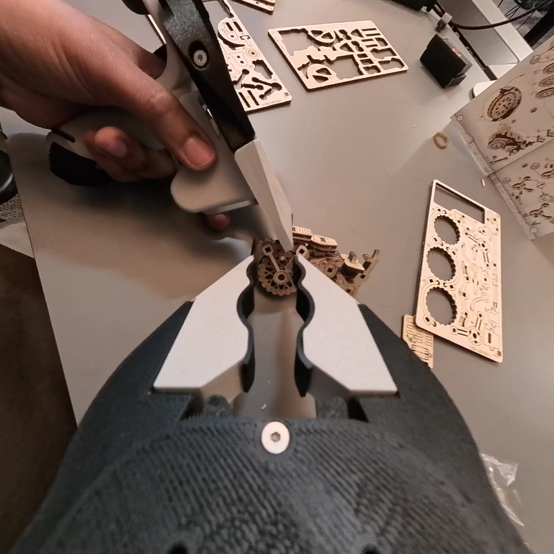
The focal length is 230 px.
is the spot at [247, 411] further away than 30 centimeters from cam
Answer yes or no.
No.
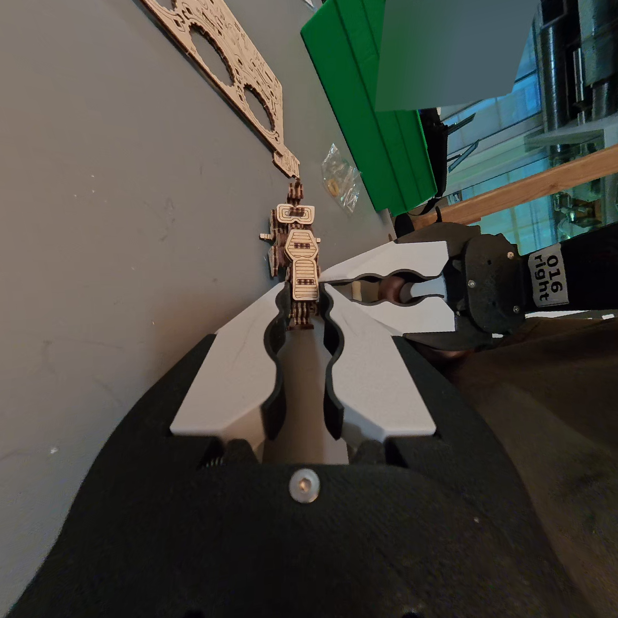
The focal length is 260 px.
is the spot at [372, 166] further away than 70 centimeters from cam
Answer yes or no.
No.
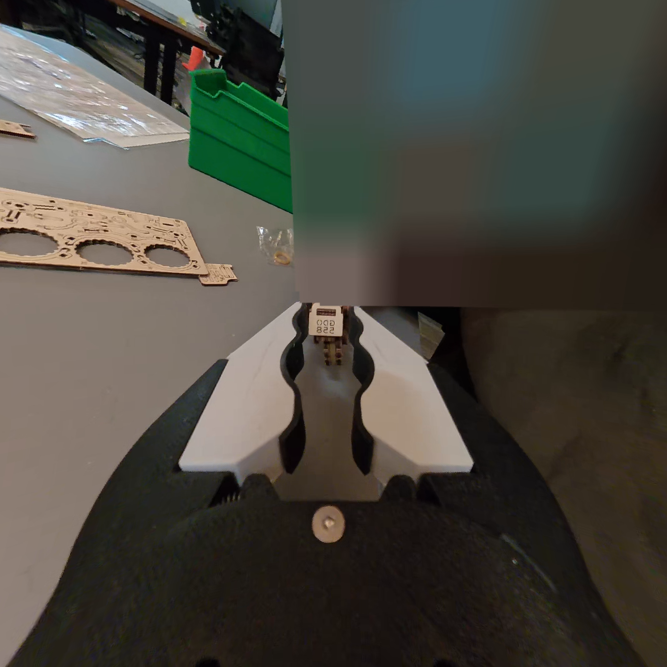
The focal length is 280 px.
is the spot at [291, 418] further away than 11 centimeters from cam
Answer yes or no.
No.
